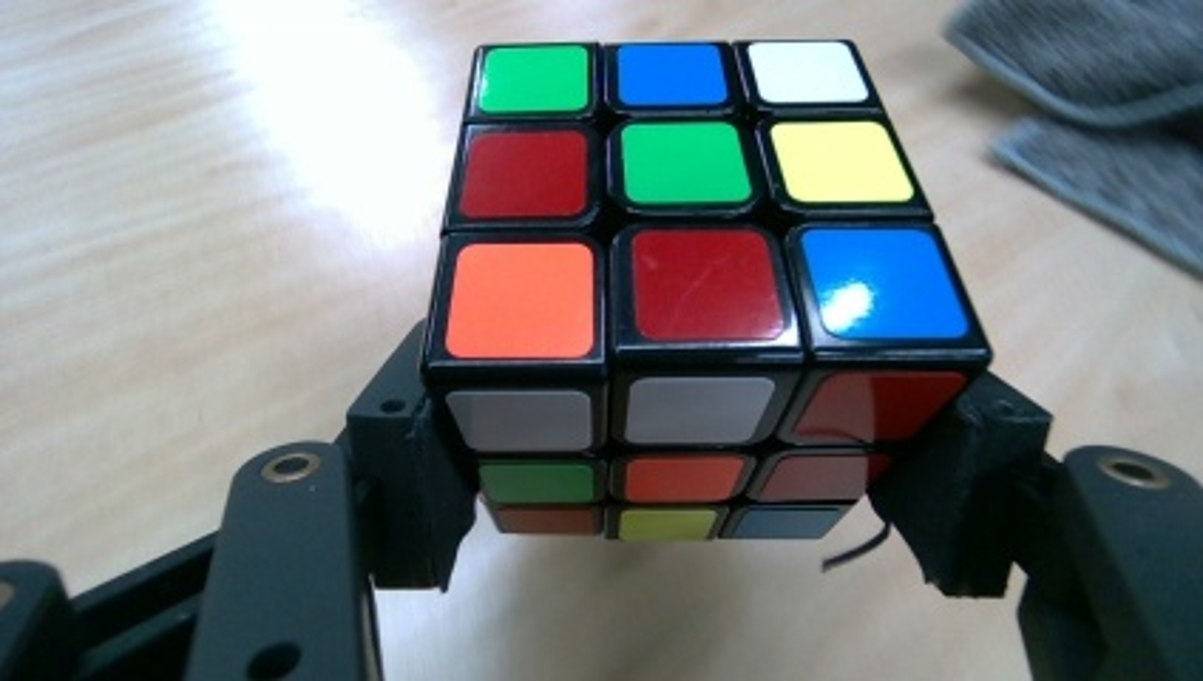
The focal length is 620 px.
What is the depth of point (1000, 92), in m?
0.25
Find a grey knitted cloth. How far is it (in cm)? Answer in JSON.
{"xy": [1099, 58], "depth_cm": 21.3}
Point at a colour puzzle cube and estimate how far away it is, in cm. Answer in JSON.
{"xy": [705, 330], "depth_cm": 6.8}
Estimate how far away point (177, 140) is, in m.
0.22
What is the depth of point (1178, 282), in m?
0.19
